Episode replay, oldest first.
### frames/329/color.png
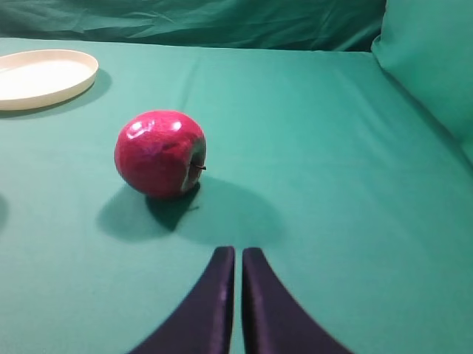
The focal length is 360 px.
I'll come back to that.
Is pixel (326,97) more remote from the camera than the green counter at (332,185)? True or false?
true
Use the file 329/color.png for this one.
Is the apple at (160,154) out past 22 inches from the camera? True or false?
false
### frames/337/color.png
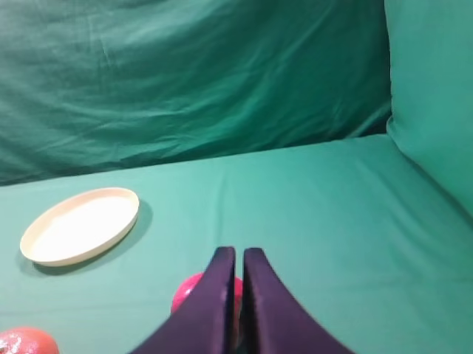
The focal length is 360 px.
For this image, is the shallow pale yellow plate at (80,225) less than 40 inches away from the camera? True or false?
true
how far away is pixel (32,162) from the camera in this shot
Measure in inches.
Pixel (32,162) sits about 32.6 inches away.
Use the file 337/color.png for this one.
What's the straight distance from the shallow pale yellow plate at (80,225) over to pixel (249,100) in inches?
approx 14.8 inches
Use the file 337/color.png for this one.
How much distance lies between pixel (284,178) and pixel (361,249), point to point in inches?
Estimated: 7.9 inches.
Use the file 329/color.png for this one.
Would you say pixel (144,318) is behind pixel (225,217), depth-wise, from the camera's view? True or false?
false
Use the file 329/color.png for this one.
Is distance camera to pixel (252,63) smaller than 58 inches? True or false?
true
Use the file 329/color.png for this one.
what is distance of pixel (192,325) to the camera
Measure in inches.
Pixel (192,325) sits about 2.9 inches away.
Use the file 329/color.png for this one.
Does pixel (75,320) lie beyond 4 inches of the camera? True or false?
true
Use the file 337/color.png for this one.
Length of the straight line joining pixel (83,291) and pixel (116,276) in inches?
They're about 1.7 inches apart.
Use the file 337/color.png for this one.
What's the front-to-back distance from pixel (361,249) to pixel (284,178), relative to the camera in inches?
Pixel (284,178) is 6.7 inches farther back.
